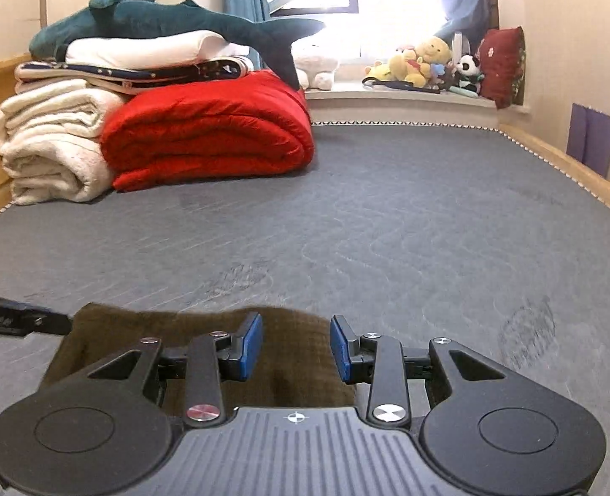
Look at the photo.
For this image, determine the depth of the spot at 359,89. I need it in centimetres.
Answer:
111.7
Tell me the distance from the camera to the spot at 421,359. I need it in centimetres.
Answer:
8.7
Measure the spot at 530,274 to the spot at 421,359, straight line. I need it in centimetres.
Answer:
39.7
Say which is more distant from the camera: the spot at 311,170 or the spot at 411,253.
Answer:
spot at 311,170
